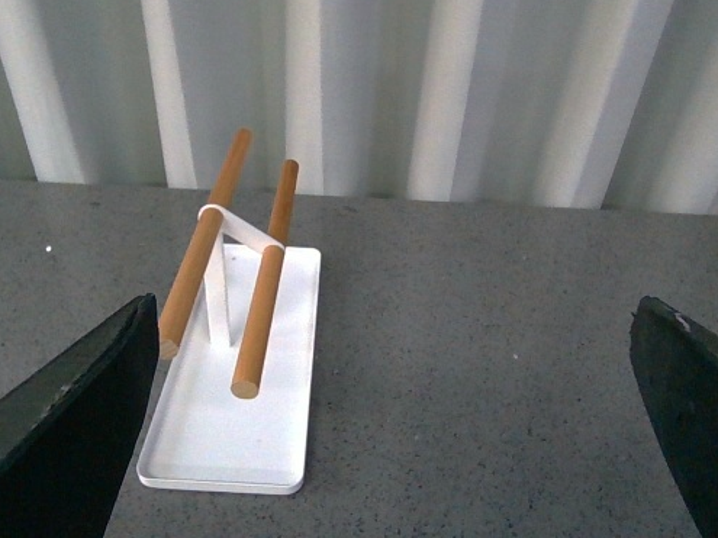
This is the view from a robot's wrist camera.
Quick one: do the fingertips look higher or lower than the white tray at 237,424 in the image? The fingertips are higher in the image.
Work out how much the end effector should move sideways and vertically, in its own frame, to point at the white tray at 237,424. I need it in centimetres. Go 7.9 centimeters left and 27.5 centimeters down.
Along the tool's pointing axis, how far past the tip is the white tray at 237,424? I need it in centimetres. Still 19.9 centimeters.
